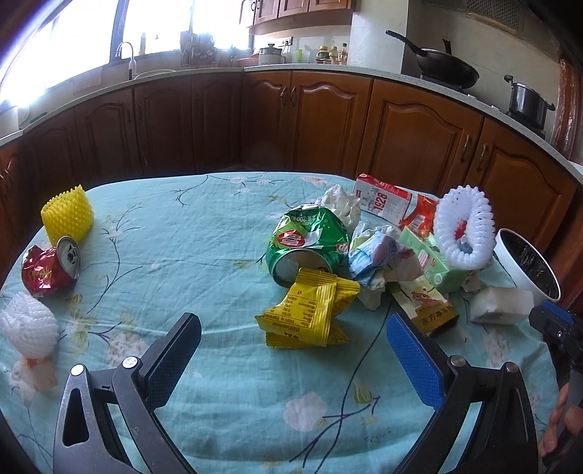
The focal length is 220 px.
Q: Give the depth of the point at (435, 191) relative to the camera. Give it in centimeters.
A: 73
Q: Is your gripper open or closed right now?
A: It is open.
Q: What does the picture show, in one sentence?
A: A pile of mixed waste, including a crushed green can, crumpled wrappers and small boxes, lies on a light blue floral cloth in a kitchen, with dark gripper fingers in the foreground.
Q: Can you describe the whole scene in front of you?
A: A table covered with a light blue floral cloth holds a pile of crushed cans, crumpled packaging, small boxes and foam netting, with a few more pieces off to the left. Behind it are dark wooden kitchen cabinets and a counter with a sink tap, a pan and a pot. Dark gripper fingers reach in from the bottom of the view, and part of a person's hand shows at the right edge.
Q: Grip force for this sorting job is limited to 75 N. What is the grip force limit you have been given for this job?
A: 75 N.
